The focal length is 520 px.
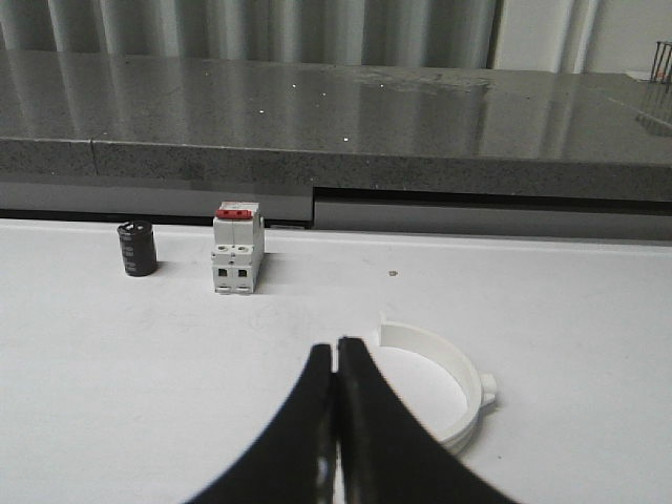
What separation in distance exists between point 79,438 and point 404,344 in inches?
9.18

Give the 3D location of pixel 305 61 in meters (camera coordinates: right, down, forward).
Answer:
(-0.055, -0.358, 1.042)

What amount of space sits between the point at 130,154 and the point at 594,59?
37.25 inches

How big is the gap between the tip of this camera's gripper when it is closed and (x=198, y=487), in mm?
223

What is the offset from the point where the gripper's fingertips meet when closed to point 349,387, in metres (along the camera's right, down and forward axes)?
(0.000, -0.006, -0.025)

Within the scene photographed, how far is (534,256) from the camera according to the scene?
0.56 m

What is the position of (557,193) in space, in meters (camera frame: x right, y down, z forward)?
(0.237, -0.049, 0.550)

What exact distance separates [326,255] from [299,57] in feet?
2.04

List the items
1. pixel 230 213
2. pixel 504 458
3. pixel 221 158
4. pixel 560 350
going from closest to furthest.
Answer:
pixel 504 458 < pixel 560 350 < pixel 230 213 < pixel 221 158

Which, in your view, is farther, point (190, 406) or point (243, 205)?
point (243, 205)

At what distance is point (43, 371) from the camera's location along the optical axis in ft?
1.24

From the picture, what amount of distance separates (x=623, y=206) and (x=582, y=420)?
0.33m

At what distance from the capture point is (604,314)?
465 mm

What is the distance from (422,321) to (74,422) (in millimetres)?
271

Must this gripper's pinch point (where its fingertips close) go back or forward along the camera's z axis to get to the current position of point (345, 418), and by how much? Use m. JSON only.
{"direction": "back", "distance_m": 0.028}

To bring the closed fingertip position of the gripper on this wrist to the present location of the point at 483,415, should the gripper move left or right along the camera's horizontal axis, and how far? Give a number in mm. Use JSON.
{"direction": "right", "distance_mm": 99}

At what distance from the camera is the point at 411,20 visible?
988 millimetres

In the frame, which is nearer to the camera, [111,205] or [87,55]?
[111,205]

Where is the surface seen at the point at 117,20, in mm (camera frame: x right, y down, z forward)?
(-419, -426, 1014)

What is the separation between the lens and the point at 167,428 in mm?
332

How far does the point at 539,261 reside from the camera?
548mm

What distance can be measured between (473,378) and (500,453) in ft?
0.16

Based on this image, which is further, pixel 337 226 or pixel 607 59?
pixel 607 59

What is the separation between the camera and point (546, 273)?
528 mm

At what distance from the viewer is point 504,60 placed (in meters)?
1.05

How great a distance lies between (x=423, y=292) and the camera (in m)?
0.49

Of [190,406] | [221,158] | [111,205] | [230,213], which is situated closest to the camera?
[190,406]
